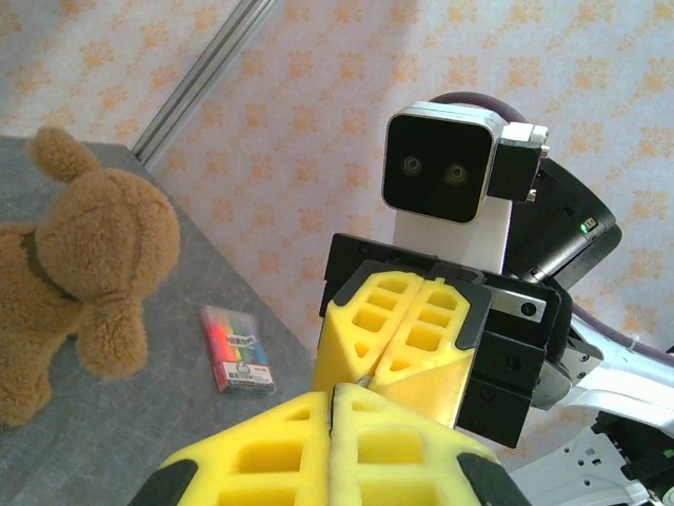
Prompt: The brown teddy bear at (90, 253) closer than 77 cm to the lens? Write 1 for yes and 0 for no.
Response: 1

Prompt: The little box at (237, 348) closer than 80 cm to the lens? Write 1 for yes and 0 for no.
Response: 1

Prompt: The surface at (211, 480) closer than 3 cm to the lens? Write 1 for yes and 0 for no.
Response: 0

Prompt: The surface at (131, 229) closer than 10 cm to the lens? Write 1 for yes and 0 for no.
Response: 0

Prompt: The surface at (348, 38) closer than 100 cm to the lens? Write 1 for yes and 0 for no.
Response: 1

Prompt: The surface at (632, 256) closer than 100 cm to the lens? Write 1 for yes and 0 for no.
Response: 1

